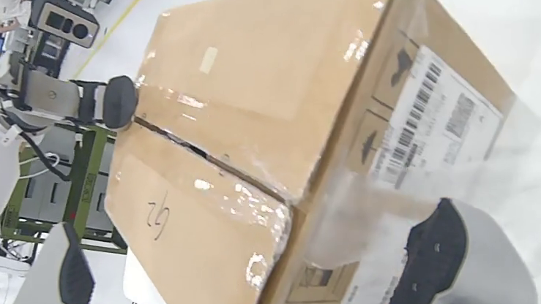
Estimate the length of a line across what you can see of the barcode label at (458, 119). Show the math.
Physical span ≈ 2.4 cm
Edge pixels: (453, 133), (469, 97)
Span in pixels = √((469 − 453)² + (133 − 97)²) = 39 px
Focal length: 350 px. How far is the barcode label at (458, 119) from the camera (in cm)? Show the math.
Distance = focal length × physical span ÷ span in pixels = 350 × 2.4 ÷ 39 = 21.5 cm
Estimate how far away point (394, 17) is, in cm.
15.2
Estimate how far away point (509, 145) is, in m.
0.242
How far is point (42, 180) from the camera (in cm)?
192.7
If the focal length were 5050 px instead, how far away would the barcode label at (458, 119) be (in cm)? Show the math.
Distance = focal length × physical span ÷ span in pixels = 5050 × 2.4 ÷ 39 = 310.8 cm
